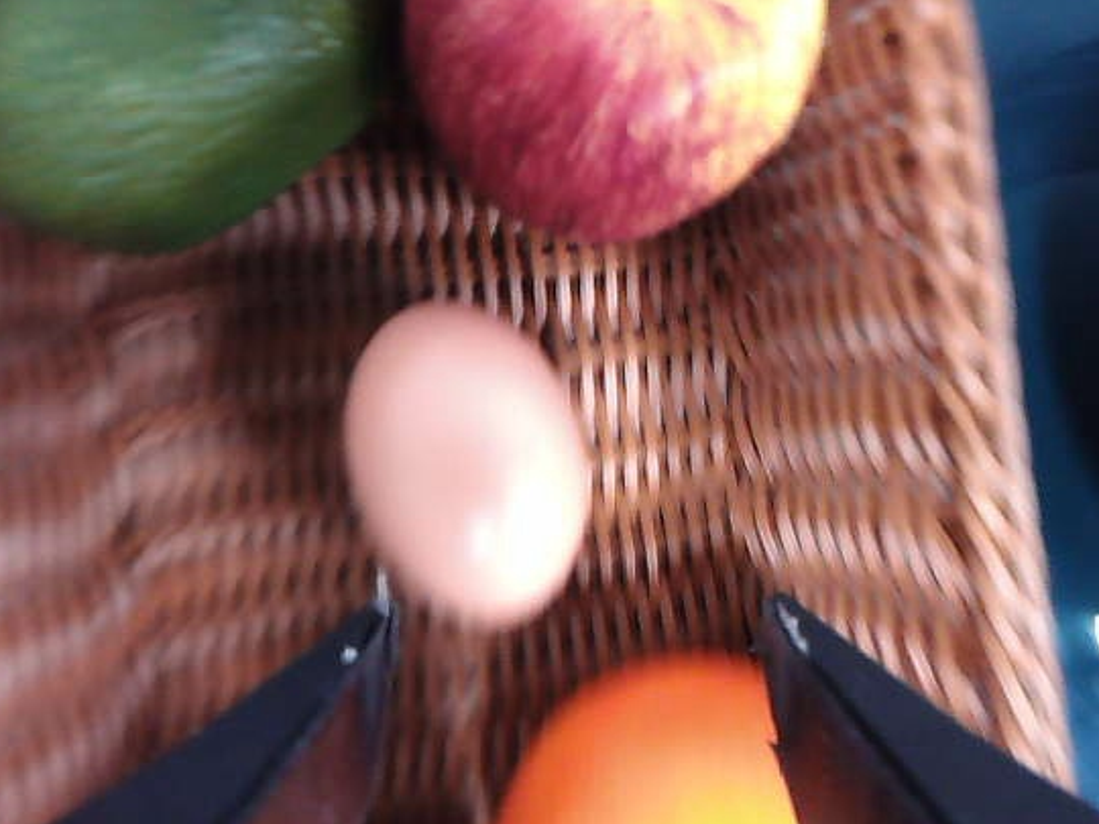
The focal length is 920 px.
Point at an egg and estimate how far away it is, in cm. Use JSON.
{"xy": [465, 458], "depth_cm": 15.8}
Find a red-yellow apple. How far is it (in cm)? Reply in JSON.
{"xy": [613, 60], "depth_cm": 13.1}
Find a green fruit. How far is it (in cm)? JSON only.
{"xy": [165, 70], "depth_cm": 13.8}
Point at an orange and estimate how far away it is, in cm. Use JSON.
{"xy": [654, 782], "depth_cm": 15.0}
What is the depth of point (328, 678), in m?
0.102
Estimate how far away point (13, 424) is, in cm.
16.3
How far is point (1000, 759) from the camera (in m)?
0.085
